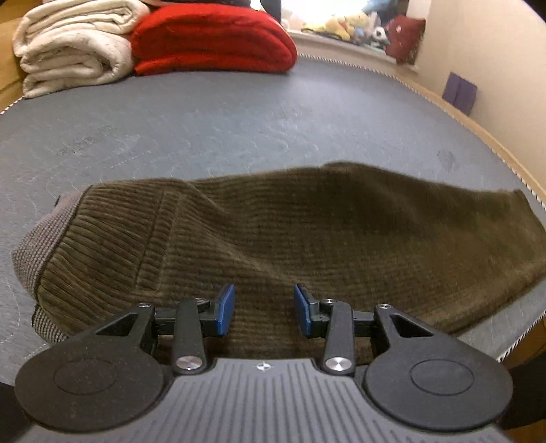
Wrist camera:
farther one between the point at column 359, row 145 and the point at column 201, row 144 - the point at column 359, row 145
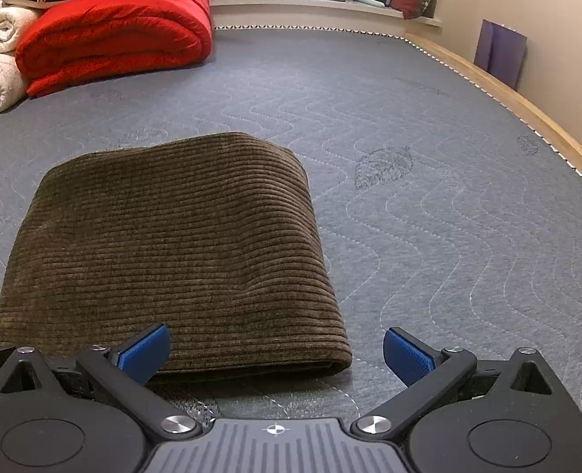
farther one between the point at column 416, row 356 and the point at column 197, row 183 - the point at column 197, row 183
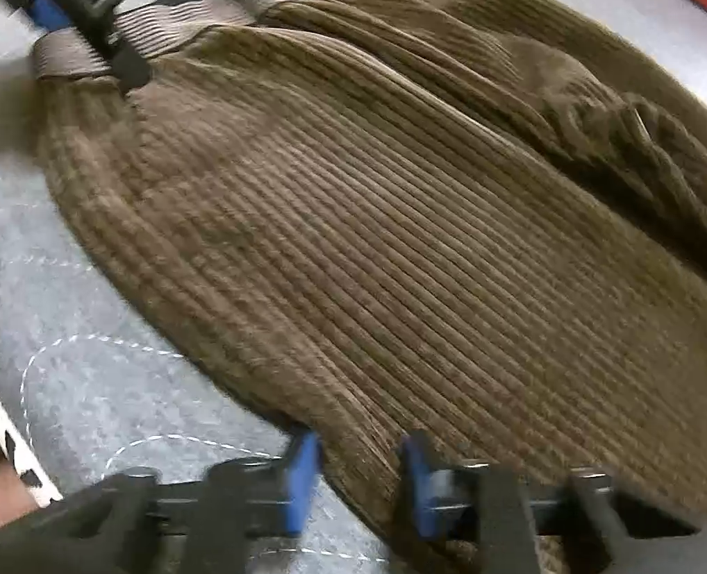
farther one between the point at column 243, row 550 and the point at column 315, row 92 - the point at column 315, row 92
